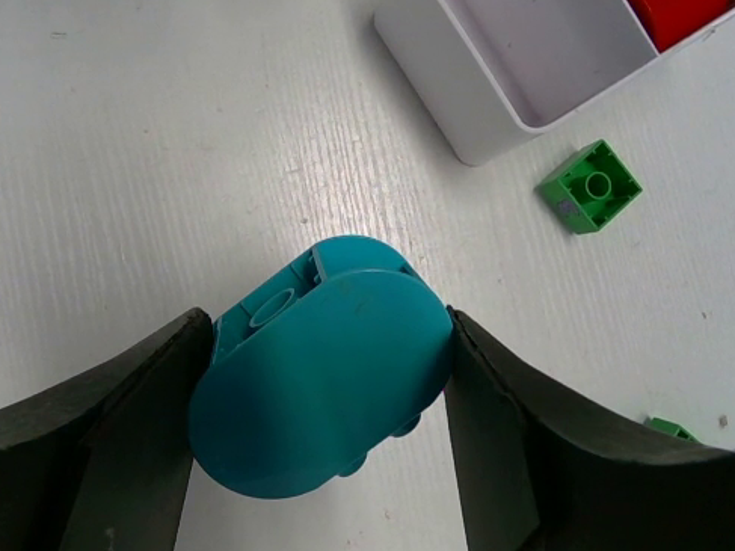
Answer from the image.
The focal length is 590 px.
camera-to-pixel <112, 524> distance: 8.8 cm.
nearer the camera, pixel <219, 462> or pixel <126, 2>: Pixel <219, 462>.
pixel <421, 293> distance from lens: 12.6 cm.
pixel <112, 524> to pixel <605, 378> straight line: 26.6 cm.
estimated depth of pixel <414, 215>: 28.6 cm.
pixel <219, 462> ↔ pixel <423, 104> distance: 21.2 cm.
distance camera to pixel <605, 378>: 30.1 cm.
